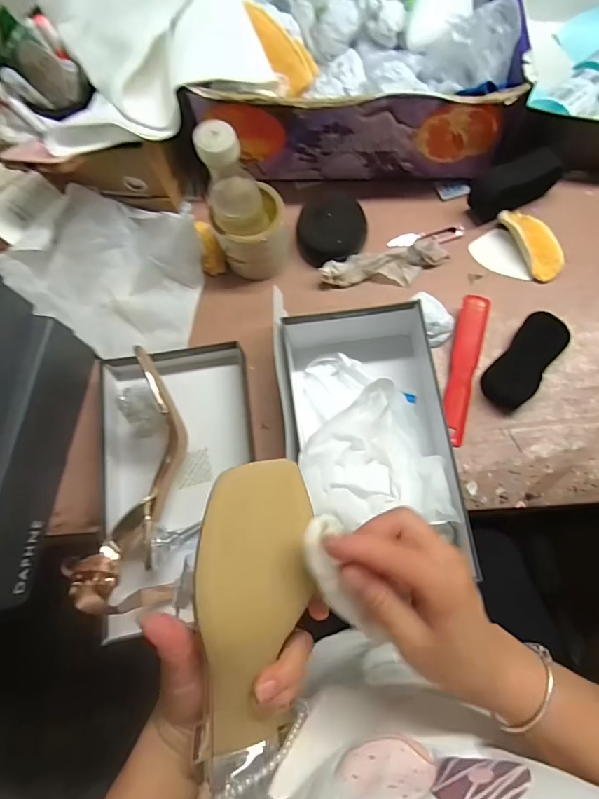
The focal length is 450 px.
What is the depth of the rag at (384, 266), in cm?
59.4
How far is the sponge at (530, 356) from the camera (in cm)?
56.1
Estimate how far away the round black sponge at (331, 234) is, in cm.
58.9
